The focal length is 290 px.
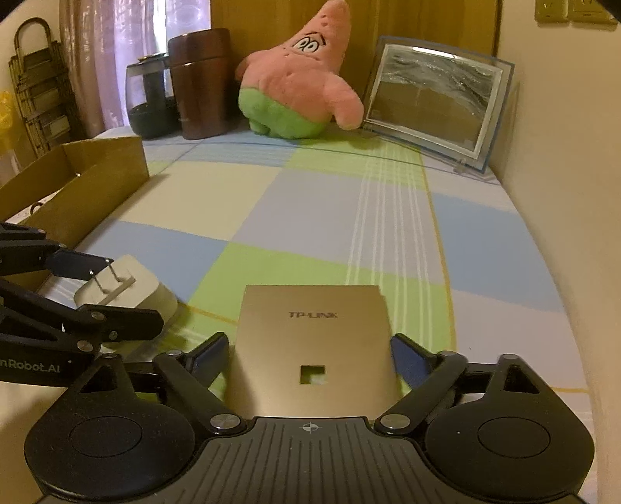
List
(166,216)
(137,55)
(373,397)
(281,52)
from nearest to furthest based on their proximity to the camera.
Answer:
(373,397), (166,216), (281,52), (137,55)

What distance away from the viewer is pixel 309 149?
372 millimetres

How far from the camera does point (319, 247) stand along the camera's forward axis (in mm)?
222

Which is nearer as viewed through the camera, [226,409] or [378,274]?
[226,409]

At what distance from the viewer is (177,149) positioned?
15.85 inches

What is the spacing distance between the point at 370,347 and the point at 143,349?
0.132 metres

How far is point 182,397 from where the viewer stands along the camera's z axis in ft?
0.212

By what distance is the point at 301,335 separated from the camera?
14.0cm

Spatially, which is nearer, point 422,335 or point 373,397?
point 373,397

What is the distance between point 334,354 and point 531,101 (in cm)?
37.2

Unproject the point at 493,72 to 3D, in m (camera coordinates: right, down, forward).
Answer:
(0.242, -0.259, 0.260)

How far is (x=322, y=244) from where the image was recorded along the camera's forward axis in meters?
0.224

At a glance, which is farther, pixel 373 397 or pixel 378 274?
pixel 378 274

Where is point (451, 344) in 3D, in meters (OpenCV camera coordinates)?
(0.086, 0.047, 0.157)

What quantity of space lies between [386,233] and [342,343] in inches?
5.06

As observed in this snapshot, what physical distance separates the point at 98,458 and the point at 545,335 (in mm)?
244

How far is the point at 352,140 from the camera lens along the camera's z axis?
394 millimetres

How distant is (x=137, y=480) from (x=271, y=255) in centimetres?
18.7

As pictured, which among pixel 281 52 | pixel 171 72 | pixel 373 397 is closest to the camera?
pixel 373 397

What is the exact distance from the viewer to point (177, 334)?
162 millimetres

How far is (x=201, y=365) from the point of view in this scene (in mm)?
98

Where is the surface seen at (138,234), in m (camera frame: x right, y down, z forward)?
(-0.160, -0.031, 0.237)

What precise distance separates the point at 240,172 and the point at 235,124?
200 mm
